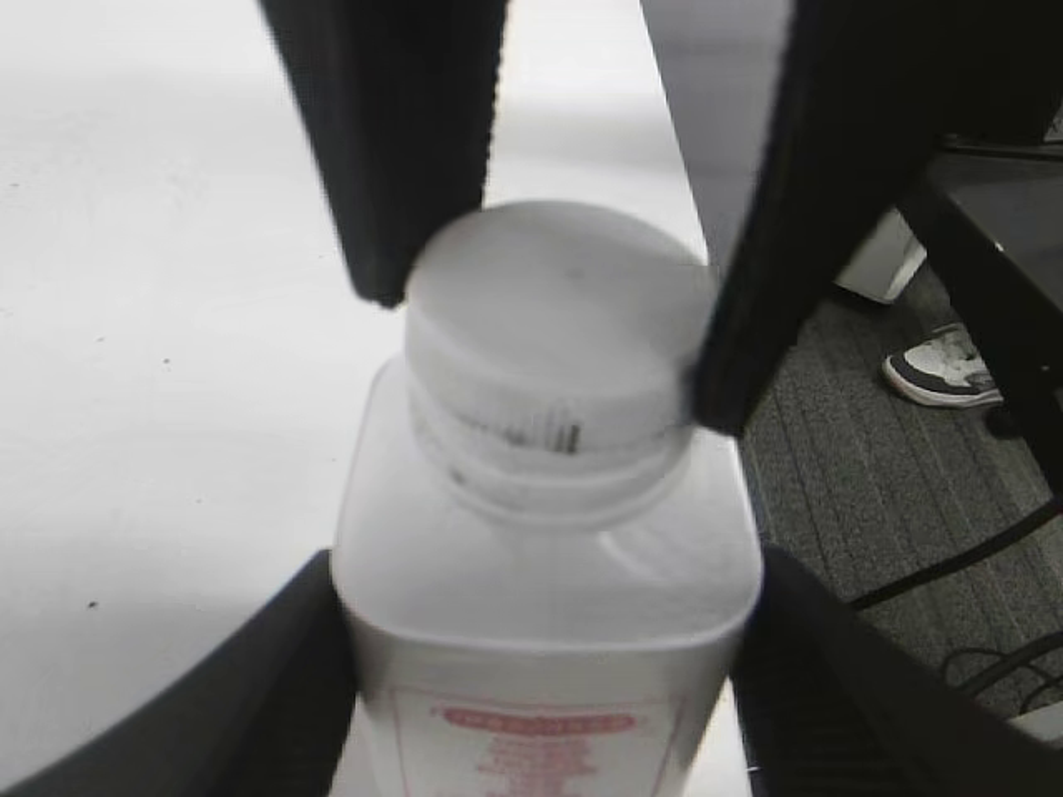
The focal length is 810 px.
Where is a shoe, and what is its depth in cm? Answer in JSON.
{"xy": [945, 369], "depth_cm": 121.5}
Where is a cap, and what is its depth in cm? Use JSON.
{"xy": [558, 316], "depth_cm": 9.5}
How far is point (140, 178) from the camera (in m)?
0.319
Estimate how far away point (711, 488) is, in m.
0.108
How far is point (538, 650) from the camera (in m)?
0.098
